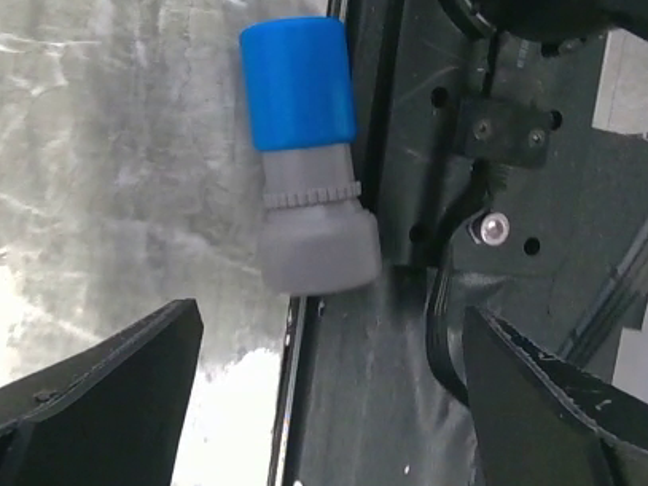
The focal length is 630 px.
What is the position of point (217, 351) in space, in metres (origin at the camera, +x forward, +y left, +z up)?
(0.184, 0.031, -0.032)

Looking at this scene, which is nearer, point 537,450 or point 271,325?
point 537,450

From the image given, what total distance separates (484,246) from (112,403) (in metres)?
0.12

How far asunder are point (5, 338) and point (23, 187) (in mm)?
40

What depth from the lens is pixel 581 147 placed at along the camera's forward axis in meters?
0.20

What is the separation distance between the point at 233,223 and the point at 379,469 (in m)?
0.09

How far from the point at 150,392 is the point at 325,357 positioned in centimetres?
8.2

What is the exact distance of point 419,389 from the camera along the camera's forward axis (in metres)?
0.20

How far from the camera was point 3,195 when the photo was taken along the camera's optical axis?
162 mm

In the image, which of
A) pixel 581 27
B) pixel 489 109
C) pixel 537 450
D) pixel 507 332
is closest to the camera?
pixel 537 450

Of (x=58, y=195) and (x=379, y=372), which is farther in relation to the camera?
(x=379, y=372)

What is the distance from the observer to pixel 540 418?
0.09 m

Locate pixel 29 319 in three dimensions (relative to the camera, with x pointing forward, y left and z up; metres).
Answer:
(0.168, 0.078, -0.020)

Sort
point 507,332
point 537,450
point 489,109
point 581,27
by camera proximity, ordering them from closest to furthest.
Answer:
1. point 537,450
2. point 507,332
3. point 581,27
4. point 489,109

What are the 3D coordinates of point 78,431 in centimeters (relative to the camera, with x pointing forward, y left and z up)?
(8.8, 3.4, -2.6)

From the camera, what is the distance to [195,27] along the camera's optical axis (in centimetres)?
16.8

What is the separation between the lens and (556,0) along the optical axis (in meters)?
0.15

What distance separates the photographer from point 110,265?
172 mm

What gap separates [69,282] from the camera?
0.556 ft

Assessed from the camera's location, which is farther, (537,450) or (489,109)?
(489,109)

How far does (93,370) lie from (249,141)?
92 millimetres

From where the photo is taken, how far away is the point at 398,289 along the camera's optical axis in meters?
0.19

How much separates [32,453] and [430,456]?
0.16m
